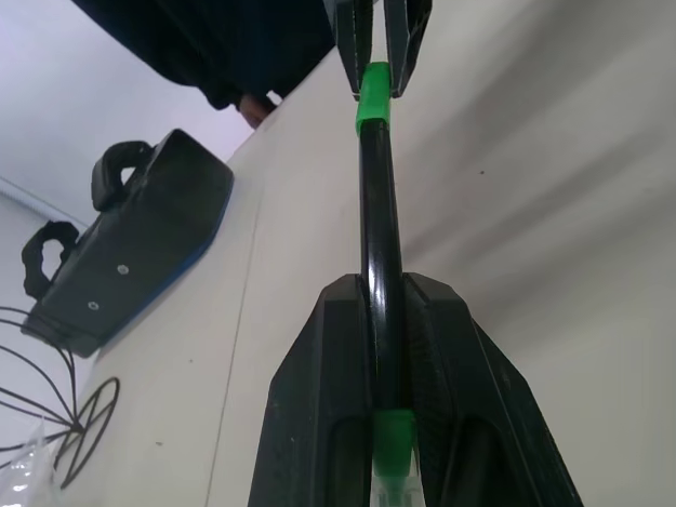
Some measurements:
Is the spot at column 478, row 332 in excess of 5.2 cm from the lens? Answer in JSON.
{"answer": true}

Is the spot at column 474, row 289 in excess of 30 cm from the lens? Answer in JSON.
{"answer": false}

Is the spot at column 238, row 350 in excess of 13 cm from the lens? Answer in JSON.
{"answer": true}

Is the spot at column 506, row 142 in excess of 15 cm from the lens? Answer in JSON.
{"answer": true}

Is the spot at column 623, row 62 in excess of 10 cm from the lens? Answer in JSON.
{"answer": true}

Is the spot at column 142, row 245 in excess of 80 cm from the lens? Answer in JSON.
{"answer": false}

